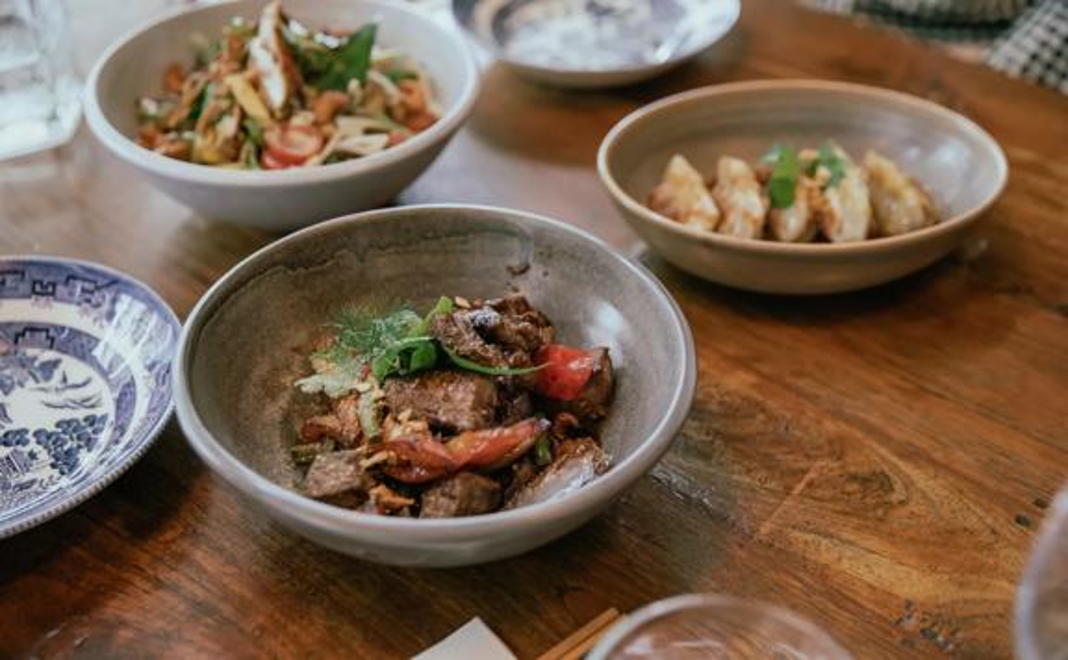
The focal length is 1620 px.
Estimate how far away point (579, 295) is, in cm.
73.8
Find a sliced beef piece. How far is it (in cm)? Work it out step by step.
Location: (445, 399)
Edge pixels: (386, 392), (495, 405)
Size in pixels = sqrt((495 - 386)^2 + (405 - 392)^2) = 110 px
True size ≈ 4.5 cm
Distance from the camera = focal length * true size / size in pixels = 1620 * 4.5 / 110 = 66.3 cm
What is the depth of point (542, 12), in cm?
106.9
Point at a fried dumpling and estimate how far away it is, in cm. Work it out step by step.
Location: (846, 204)
Edge pixels: (844, 241), (848, 156)
Size in pixels = sqrt((848 - 844)^2 + (241 - 156)^2) = 85 px
True size ≈ 4.2 cm
Distance from the camera = focal length * true size / size in pixels = 1620 * 4.2 / 85 = 80.0 cm
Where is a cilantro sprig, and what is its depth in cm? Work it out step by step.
Location: (388, 349)
Edge pixels: (316, 355), (538, 368)
Size in pixels = sqrt((538 - 316)^2 + (368 - 355)^2) = 222 px
True size ≈ 9.5 cm
Distance from the camera = focal length * true size / size in pixels = 1620 * 9.5 / 222 = 69.3 cm
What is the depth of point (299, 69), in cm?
90.1
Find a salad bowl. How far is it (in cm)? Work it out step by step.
Location: (423, 266)
Edge pixels: (175, 377), (690, 347)
Size in pixels = sqrt((690 - 175)^2 + (377 - 347)^2) = 516 px
True size ≈ 22.5 cm
Distance from the camera = focal length * true size / size in pixels = 1620 * 22.5 / 516 = 70.6 cm
